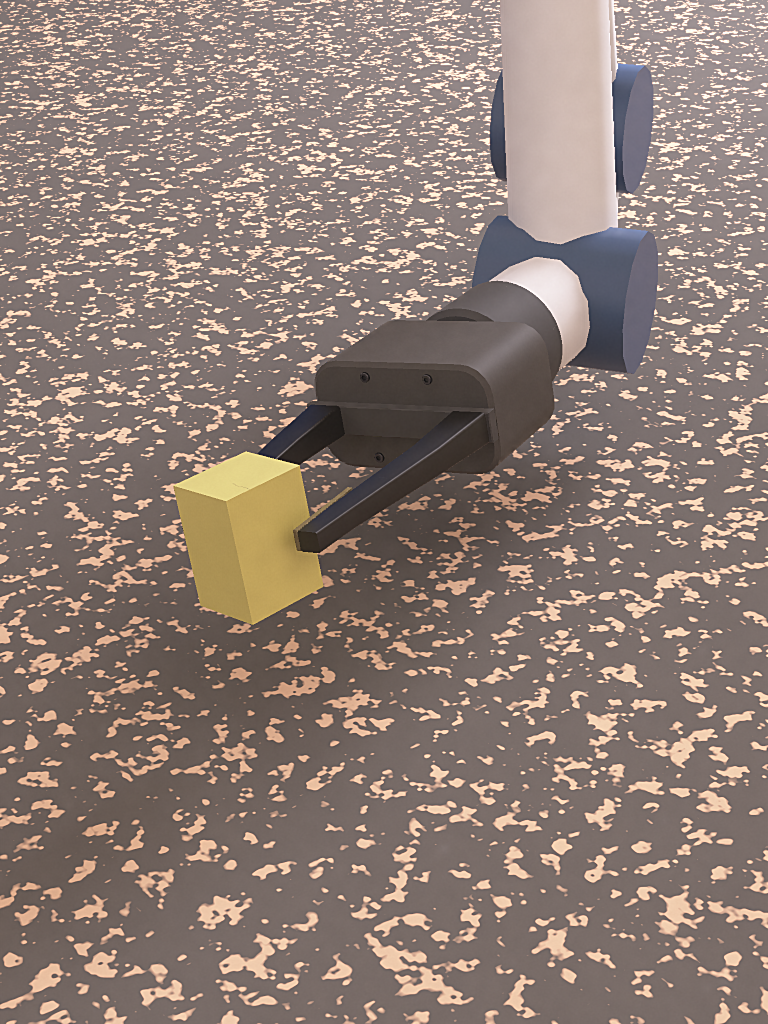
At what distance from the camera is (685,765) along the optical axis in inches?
29.93

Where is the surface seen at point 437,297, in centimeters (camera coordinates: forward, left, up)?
(121.5, -3.5, 14.2)

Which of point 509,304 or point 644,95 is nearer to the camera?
point 509,304

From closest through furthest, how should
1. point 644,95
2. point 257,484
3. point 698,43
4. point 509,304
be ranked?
point 257,484
point 509,304
point 644,95
point 698,43

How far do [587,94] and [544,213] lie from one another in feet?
0.221

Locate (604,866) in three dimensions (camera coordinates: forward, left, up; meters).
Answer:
(0.705, -0.085, -0.136)

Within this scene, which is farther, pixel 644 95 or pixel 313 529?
pixel 644 95

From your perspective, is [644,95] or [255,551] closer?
[255,551]

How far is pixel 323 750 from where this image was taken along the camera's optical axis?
77.6 cm

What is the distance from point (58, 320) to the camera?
47.10 inches

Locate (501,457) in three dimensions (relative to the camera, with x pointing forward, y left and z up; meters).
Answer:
(0.852, -0.054, 0.025)

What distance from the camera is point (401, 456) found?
2.643 feet

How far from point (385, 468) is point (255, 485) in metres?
0.076

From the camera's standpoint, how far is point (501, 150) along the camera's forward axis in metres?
1.132

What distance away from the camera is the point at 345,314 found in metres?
1.194

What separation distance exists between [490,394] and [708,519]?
0.552 ft

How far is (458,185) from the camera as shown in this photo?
4.638 feet

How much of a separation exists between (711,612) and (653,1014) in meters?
0.268

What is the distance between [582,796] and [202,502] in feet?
0.638

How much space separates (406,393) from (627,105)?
0.332 m

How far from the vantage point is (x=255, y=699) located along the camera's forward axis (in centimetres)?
81.0

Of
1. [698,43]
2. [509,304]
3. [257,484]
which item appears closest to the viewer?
[257,484]

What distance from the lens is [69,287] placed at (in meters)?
1.247
